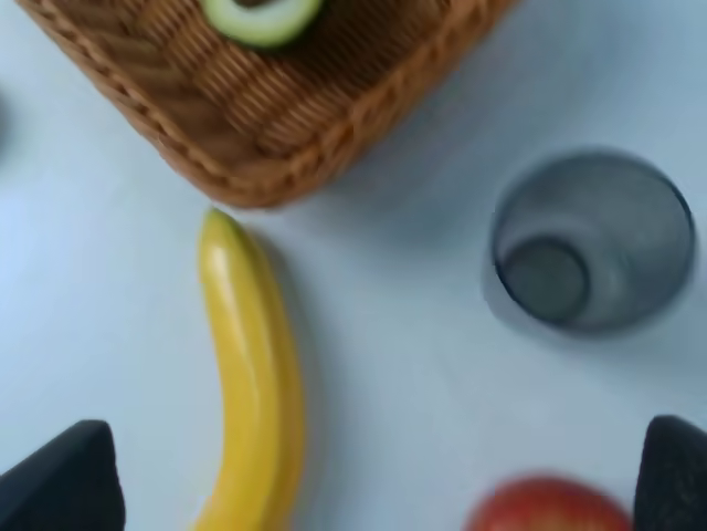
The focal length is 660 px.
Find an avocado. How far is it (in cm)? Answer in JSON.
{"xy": [263, 24], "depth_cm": 30.2}
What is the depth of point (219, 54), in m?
0.35
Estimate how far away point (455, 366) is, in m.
0.33
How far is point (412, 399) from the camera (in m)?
0.33
